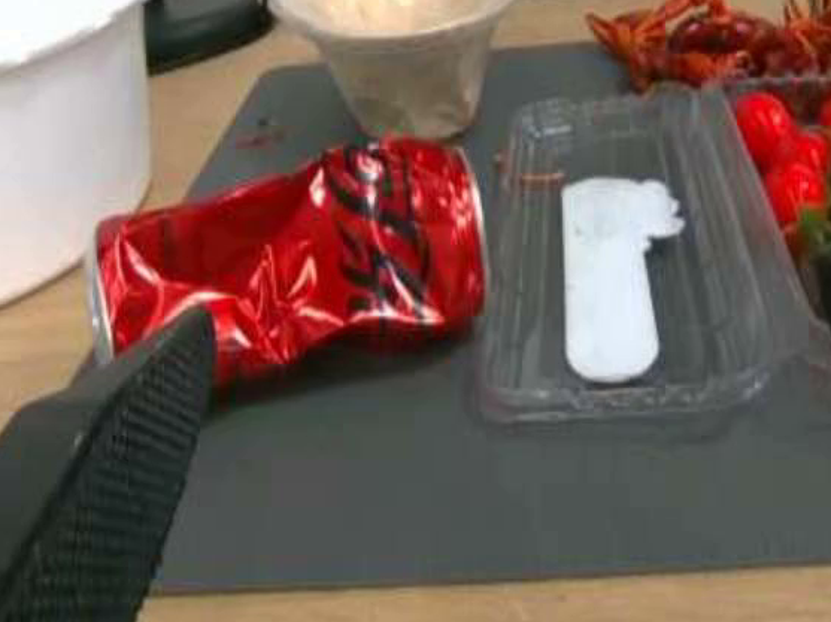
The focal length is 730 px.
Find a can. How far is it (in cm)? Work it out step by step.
Pixel: (294, 254)
Edges: (94, 309), (481, 220)
Apparent span = √((481 - 94)² + (309 - 220)²) = 397 px
Actual span ≈ 13.4 cm
Distance = focal length × actual span / apparent span = 730 × 13.4 / 397 = 24.6 cm
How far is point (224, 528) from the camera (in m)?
0.228
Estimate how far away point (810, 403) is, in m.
0.238
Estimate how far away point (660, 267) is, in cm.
30.5
